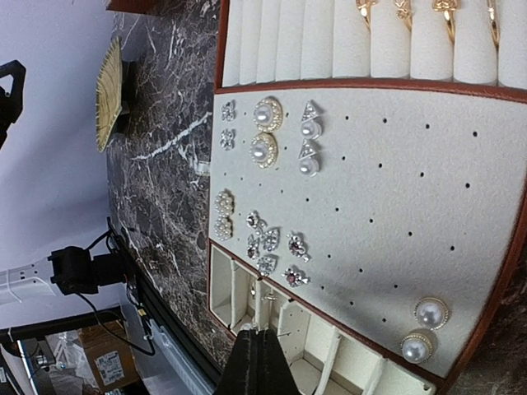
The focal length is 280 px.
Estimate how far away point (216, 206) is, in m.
0.157
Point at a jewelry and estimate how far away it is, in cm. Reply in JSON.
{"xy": [295, 277], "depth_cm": 11.6}
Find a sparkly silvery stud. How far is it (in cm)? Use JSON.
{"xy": [227, 135], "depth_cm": 14.4}
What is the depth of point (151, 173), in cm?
32.9
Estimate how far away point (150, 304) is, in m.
0.429
